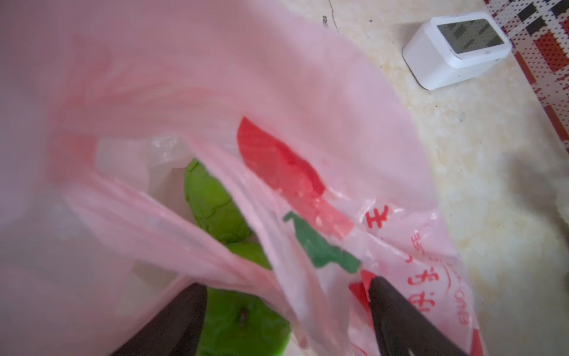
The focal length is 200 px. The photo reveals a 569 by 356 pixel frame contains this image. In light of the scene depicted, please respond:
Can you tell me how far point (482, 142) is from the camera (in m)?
0.292

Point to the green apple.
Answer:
(243, 326)

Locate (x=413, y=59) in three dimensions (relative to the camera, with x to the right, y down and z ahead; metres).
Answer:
(0.185, -0.158, 0.288)

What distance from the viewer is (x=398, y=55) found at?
0.991 feet

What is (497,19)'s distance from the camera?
0.405 meters

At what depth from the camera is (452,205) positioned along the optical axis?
0.811 ft

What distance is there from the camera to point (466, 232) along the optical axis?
241 millimetres

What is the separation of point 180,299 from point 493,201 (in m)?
0.368

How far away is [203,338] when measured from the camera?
0.106 meters

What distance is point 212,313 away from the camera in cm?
11.1

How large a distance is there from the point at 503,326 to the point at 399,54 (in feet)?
1.135

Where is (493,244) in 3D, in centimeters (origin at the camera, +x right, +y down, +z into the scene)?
(25.6, 7.9, 24.5)

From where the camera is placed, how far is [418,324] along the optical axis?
0.064 metres

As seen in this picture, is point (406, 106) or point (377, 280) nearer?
point (377, 280)

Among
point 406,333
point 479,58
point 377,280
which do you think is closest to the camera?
point 406,333

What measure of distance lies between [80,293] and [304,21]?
355mm

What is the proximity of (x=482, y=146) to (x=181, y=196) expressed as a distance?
40.0 cm

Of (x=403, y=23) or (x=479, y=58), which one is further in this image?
(x=403, y=23)
